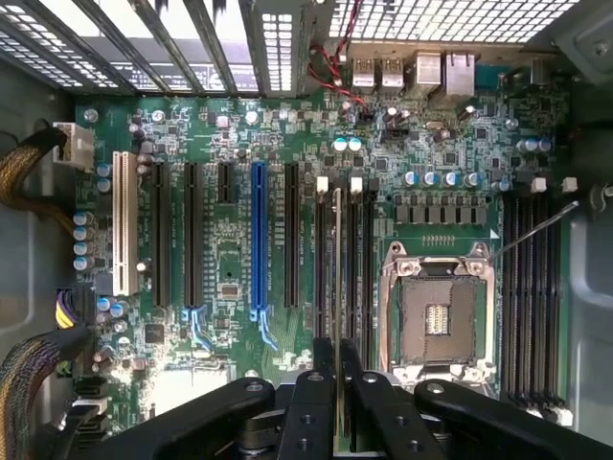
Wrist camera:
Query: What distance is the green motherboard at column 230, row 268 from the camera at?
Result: The green motherboard at column 230, row 268 sits about 24.1cm away.
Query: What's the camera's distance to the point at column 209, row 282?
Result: I'd say 24.0cm.
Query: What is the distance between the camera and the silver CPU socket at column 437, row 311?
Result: The camera is 24.5cm from the silver CPU socket at column 437, row 311.
